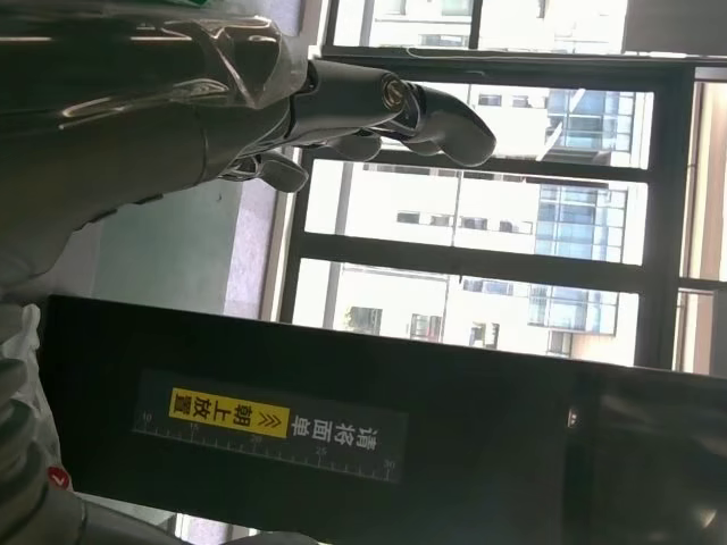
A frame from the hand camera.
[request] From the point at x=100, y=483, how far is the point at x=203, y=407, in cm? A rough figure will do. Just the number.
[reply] 8
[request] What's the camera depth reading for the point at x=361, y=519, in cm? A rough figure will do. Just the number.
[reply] 27
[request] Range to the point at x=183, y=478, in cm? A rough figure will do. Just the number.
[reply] 29
